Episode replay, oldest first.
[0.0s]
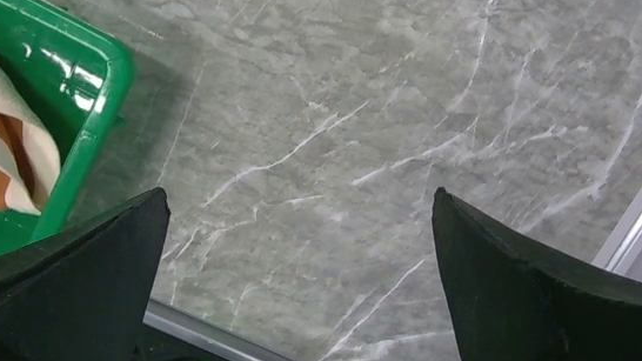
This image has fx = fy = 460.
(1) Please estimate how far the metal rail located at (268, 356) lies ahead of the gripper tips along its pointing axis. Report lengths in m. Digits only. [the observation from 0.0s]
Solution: 0.016
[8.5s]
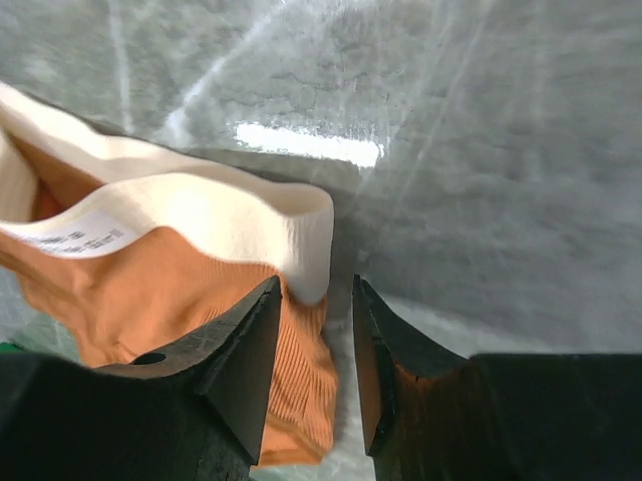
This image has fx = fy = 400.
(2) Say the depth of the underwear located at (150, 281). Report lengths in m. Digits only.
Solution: 0.216
